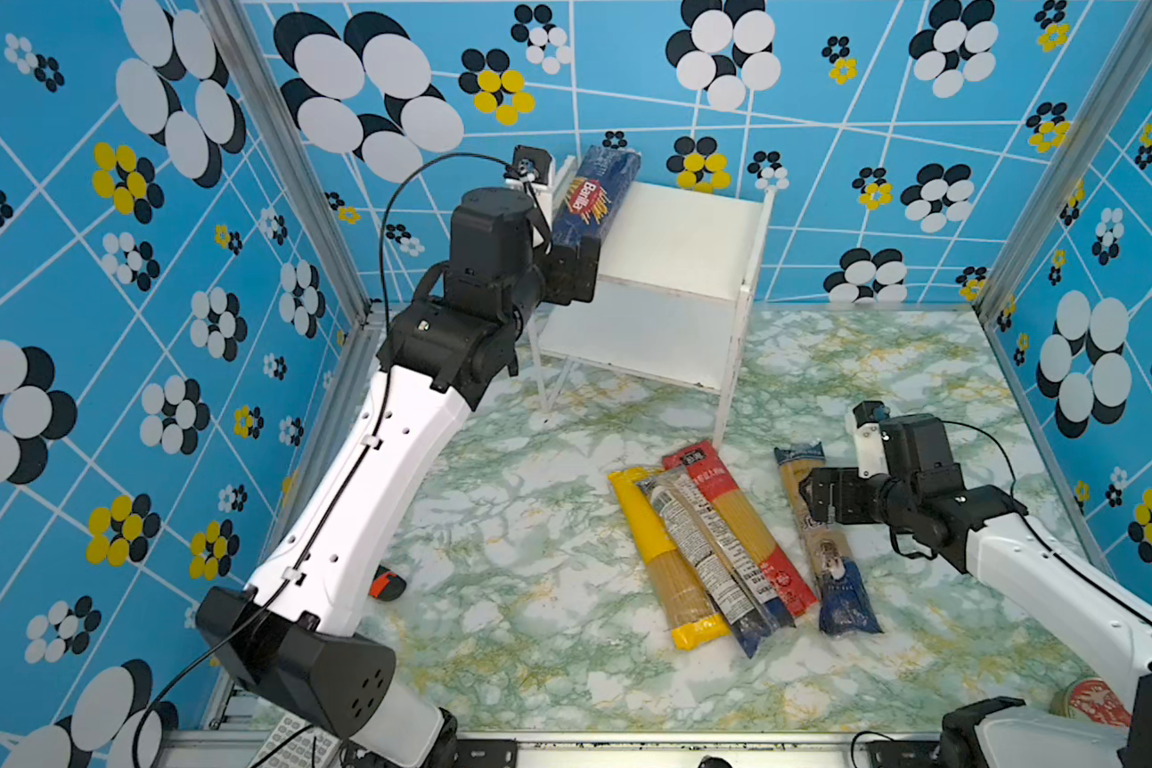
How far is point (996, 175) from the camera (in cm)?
105.1
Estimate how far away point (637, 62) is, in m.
0.922
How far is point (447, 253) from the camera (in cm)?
117.9
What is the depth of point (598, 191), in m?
0.840
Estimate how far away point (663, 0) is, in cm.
86.3
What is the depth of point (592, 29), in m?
0.892
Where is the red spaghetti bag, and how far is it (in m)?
(698, 461), 0.978 m
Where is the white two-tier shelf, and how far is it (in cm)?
(668, 297), 78.8 cm
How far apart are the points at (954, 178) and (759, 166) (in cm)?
31.8
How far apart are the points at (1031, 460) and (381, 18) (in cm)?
114.4
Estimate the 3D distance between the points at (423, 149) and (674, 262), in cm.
47.6
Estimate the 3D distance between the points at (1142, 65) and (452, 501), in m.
1.130
